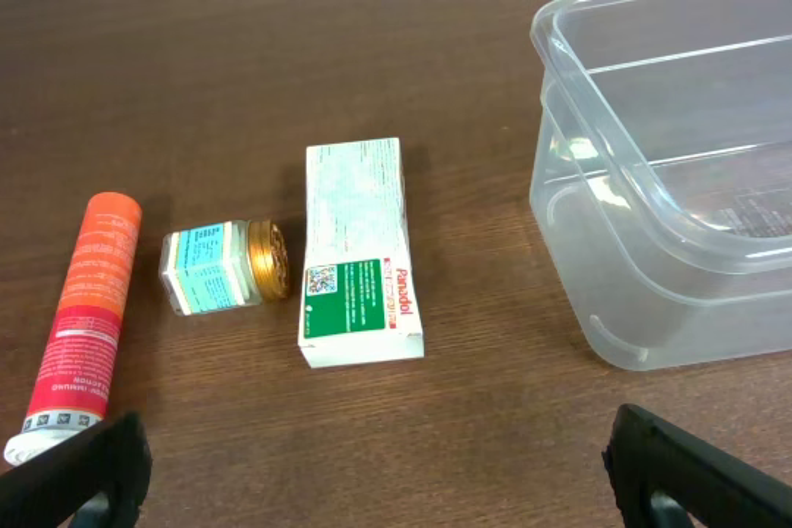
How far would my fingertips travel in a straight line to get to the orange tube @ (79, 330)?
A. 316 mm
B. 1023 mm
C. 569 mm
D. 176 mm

D.

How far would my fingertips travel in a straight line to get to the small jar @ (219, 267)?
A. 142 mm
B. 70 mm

A.

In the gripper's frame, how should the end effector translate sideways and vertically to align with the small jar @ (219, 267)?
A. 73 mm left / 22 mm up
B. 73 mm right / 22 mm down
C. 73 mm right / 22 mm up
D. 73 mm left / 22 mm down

D.

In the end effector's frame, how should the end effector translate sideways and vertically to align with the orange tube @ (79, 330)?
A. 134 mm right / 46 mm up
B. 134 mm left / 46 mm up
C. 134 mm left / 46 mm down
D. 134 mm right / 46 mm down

C.

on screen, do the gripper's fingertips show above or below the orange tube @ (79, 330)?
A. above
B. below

B.

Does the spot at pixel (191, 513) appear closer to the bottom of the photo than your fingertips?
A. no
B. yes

B.

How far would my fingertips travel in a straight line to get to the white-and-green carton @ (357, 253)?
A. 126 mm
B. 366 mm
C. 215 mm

A.

